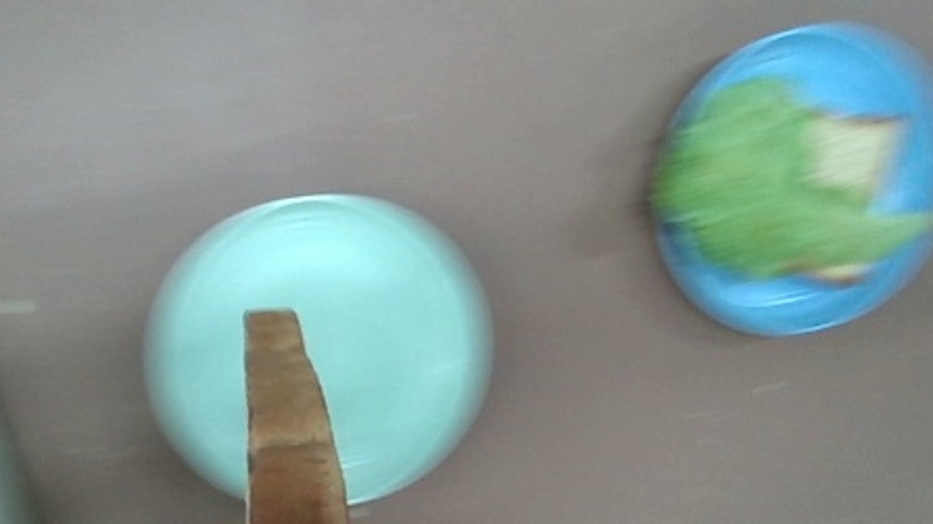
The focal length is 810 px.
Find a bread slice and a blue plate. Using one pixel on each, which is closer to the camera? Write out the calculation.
Bread slice: pixel (295, 481), depth ≈ 14.7 cm
Blue plate: pixel (844, 67), depth ≈ 53.1 cm
Compare the depths: 14.7 < 53.1
Closer to the camera: bread slice
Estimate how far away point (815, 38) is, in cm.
51.9
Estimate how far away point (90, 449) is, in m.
0.519
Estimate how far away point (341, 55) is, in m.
0.494
